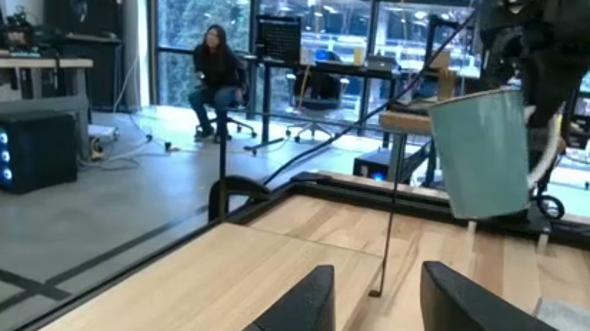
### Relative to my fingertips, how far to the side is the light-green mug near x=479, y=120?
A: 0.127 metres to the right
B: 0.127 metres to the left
A: 0.127 metres to the right

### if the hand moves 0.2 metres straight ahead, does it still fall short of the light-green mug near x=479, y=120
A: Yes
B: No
A: Yes

